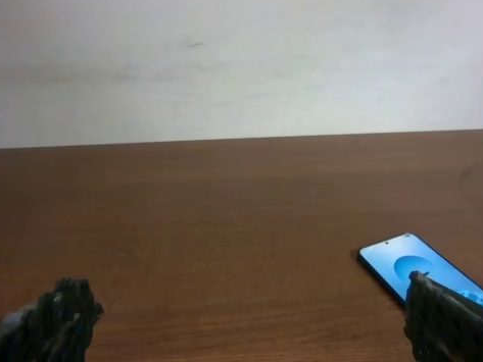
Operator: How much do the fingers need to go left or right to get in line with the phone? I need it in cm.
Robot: Right: 15.2 cm
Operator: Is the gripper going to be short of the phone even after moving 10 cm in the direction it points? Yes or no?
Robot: Yes
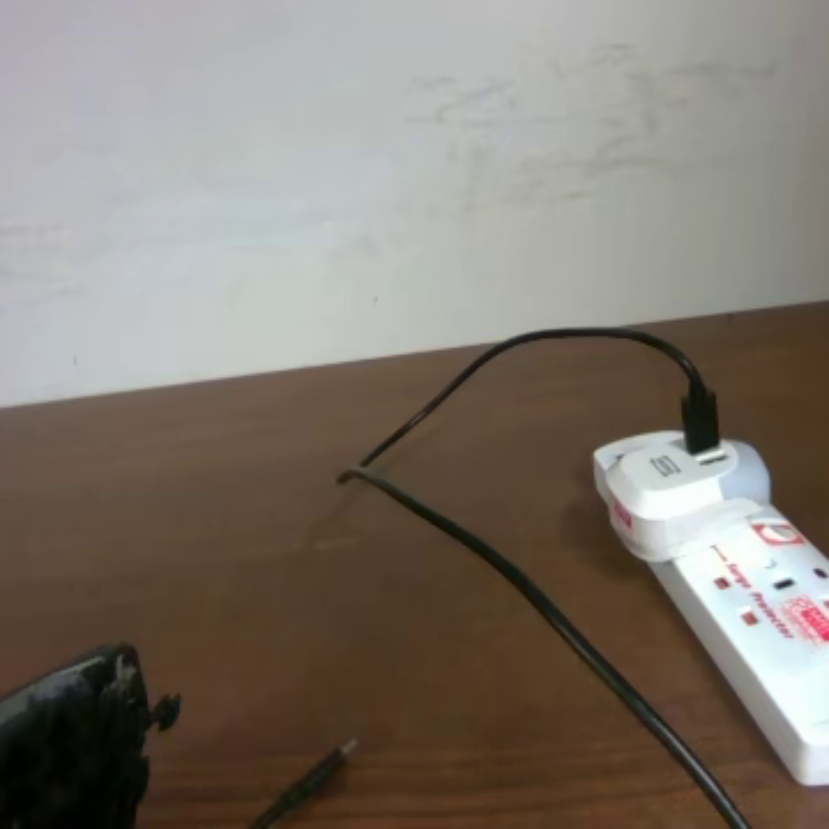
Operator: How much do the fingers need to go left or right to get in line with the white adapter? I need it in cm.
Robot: Right: 10.8 cm
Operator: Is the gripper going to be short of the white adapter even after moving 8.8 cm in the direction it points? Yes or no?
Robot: Yes
